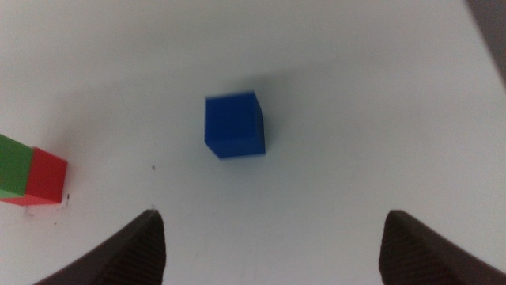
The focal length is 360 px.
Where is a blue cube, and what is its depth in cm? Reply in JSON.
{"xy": [234, 115], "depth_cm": 33.8}
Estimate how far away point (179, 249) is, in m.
0.356
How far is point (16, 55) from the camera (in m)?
0.507
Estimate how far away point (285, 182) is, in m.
0.359
